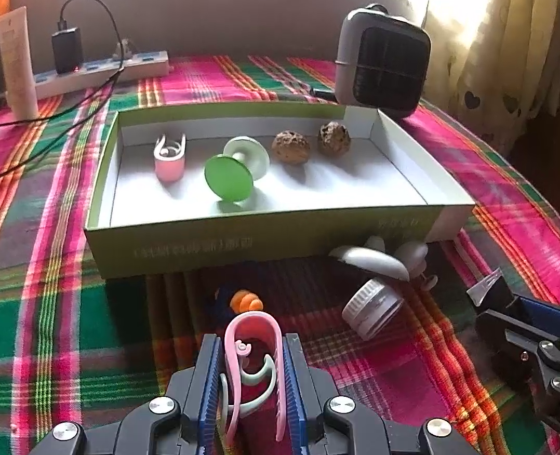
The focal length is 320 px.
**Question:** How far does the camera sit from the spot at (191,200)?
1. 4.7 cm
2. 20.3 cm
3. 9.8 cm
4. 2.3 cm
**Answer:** 2

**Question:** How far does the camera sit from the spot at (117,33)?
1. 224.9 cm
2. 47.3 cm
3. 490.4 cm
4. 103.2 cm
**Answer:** 2

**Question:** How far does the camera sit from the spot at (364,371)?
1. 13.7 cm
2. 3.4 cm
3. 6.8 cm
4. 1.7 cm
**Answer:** 1

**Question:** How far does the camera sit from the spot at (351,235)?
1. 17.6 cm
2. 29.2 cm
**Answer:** 1

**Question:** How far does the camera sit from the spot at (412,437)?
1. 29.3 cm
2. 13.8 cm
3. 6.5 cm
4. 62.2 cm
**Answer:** 3

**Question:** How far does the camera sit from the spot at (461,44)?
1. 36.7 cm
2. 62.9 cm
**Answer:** 2

